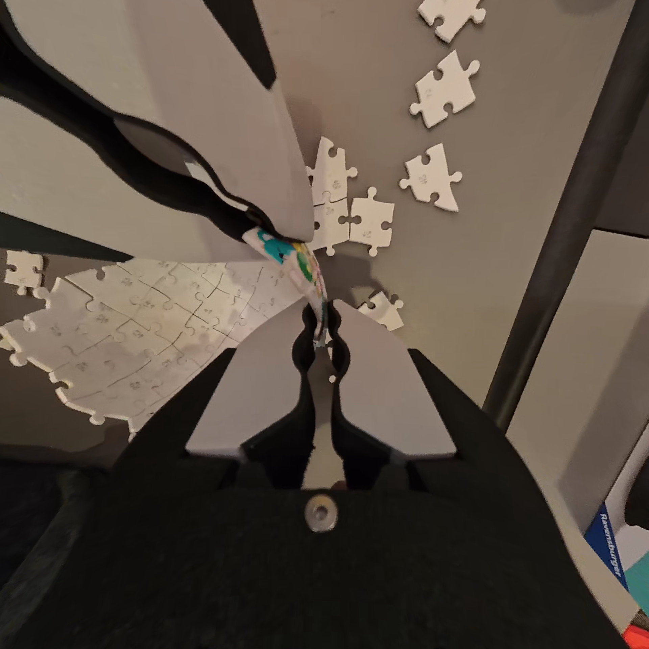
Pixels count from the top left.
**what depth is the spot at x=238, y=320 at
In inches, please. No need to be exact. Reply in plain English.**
About 8 inches.

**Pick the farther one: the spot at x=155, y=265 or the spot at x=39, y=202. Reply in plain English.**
The spot at x=155, y=265 is the farther one.

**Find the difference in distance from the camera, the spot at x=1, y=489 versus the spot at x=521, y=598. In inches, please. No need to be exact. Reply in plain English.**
About 7 inches further away.

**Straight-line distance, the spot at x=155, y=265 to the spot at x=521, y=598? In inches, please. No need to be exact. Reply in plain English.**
I'd say 8 inches.

